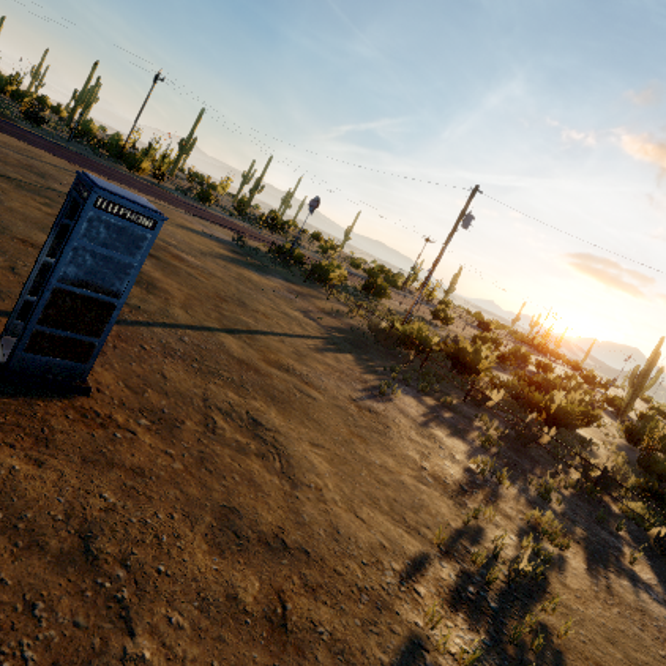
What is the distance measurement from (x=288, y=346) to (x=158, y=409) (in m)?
7.05

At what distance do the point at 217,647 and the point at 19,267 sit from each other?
28.1 feet

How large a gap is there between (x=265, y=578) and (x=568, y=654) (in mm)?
4548

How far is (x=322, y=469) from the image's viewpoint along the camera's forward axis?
869cm

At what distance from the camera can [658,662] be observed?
28.1ft

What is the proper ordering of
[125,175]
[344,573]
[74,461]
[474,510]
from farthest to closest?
[125,175]
[474,510]
[344,573]
[74,461]

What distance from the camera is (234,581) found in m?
5.37

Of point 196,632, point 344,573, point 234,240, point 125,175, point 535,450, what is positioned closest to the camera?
point 196,632

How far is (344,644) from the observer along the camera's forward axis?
17.7ft

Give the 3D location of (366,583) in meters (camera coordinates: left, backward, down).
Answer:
(-0.39, -6.47, 2.93)

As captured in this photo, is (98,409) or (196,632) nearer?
(196,632)

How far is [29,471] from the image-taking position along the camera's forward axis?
517 centimetres

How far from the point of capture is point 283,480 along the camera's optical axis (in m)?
7.71

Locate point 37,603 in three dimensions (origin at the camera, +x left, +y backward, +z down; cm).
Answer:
(227, -408, 203)

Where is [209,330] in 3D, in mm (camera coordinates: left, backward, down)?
(3043, -12352, -114)

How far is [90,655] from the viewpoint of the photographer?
3.94 meters

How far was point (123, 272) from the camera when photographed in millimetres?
6573

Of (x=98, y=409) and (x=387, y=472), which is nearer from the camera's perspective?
(x=98, y=409)

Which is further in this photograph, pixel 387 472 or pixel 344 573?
pixel 387 472

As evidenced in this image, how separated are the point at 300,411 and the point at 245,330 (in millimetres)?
4019

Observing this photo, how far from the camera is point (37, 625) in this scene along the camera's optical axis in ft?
12.9

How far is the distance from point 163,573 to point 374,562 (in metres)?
3.03

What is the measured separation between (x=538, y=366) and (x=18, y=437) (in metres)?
51.3
